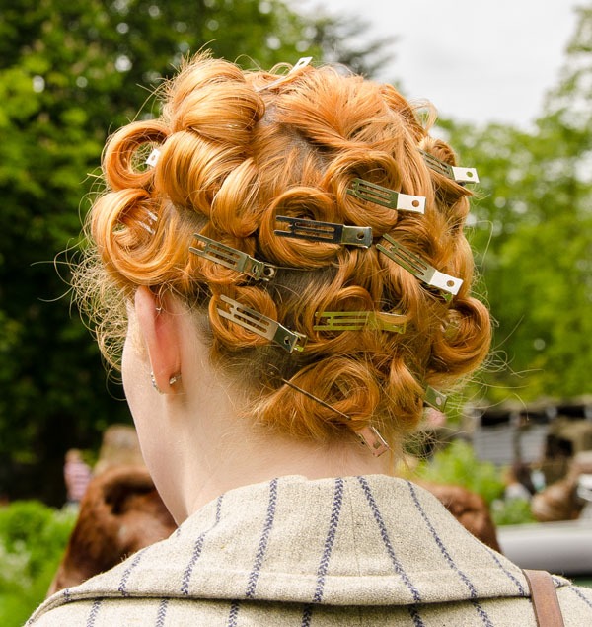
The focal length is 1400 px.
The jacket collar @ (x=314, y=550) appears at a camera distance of 72.0cm.
